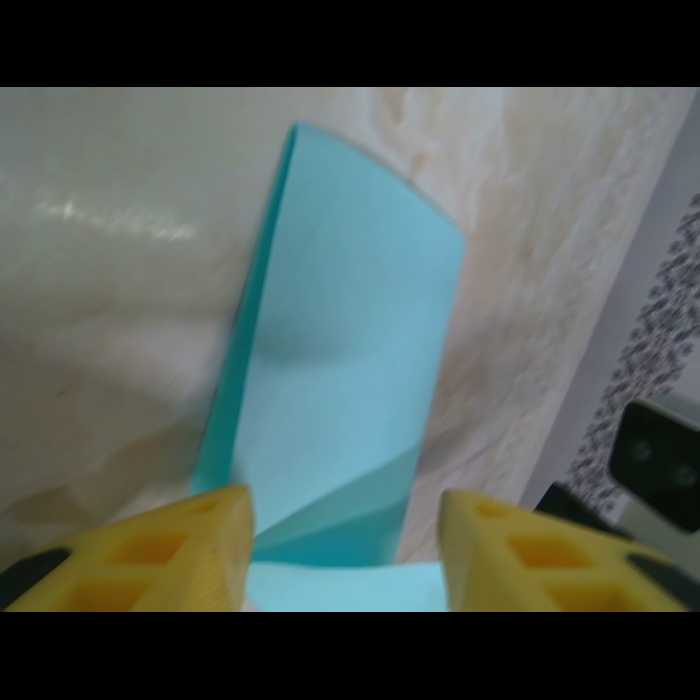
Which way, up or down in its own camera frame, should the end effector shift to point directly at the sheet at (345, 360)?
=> Up
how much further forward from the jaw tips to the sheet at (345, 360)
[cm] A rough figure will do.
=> 5 cm
